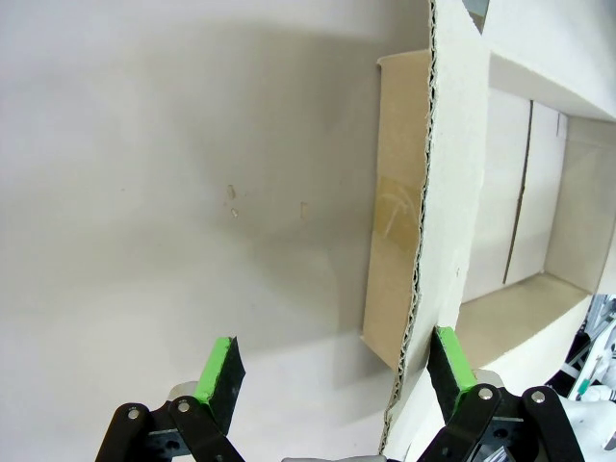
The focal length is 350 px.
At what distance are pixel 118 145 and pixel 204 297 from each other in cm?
12.3

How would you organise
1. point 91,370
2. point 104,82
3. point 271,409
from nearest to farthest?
point 104,82
point 91,370
point 271,409

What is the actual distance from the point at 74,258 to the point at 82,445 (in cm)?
19.4

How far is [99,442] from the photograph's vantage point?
0.800 ft

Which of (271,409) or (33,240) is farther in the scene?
(271,409)

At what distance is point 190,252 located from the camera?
233mm

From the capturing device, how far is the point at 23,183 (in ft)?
0.556

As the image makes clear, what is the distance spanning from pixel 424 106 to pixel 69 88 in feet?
0.740

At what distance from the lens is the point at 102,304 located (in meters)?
0.216

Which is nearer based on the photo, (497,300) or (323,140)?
(323,140)

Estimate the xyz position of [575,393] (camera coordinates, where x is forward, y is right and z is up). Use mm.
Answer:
(1336, 1424, -837)

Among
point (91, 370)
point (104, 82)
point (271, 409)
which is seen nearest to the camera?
point (104, 82)

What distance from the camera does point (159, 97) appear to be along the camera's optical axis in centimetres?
19.4

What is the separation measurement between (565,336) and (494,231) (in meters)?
0.189

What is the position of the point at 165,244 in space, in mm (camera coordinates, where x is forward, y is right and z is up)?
(224, -97, -6)

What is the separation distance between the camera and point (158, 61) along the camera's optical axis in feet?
0.608

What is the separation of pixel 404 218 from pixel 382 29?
15.1cm

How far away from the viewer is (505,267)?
40.0 centimetres

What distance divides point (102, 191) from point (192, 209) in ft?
0.205

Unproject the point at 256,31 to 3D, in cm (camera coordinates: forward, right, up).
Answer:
(20.4, -3.4, 13.6)

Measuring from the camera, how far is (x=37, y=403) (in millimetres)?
209

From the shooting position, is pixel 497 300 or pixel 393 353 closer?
pixel 393 353

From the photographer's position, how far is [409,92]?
8.65 inches
